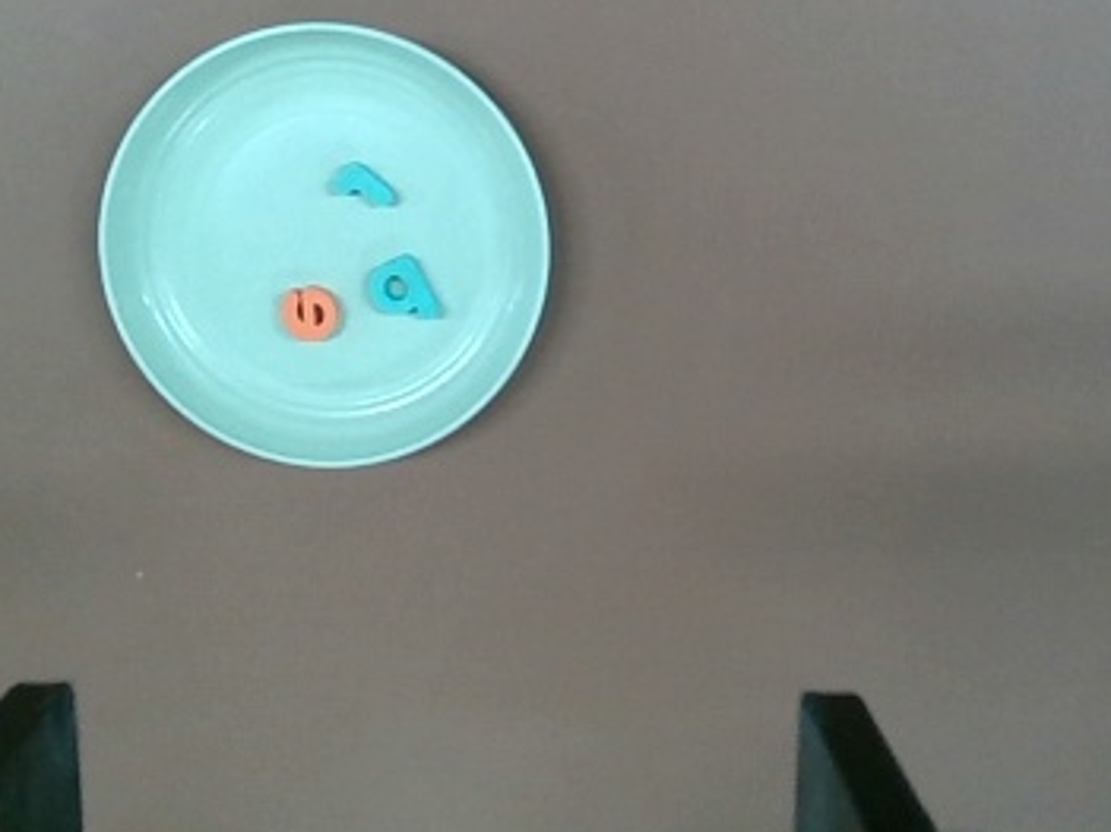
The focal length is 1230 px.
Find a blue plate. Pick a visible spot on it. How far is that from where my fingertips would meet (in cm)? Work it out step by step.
Where the fingertips would meet: at (449, 719), depth: about 16.4 cm
Blue plate: at (223, 219), depth: about 56.0 cm
Ahead = object depth - fingertip depth = 56.0 - 16.4 = 39.6 cm
Right of the fingertips: about -12.9 cm
Down from the fingertips: about -8.4 cm
Total distance = sqrt(ahead^2 + right^2 + down^2) = sqrt(39.6^2 + (-12.9)^2 + (-8.4)^2) = 42.5 cm
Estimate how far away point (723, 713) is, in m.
0.611
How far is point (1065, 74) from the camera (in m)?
0.552
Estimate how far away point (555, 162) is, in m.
0.560
